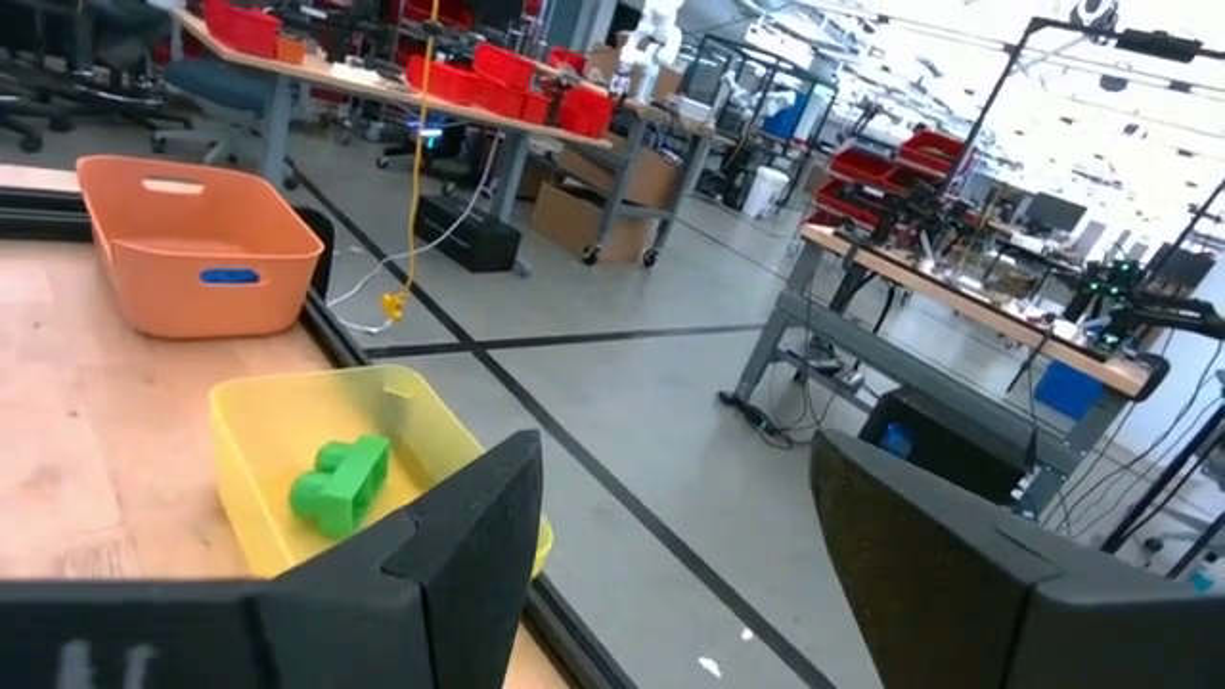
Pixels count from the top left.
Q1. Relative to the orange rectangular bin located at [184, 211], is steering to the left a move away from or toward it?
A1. toward

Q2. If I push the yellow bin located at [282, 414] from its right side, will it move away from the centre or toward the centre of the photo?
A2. away from the centre

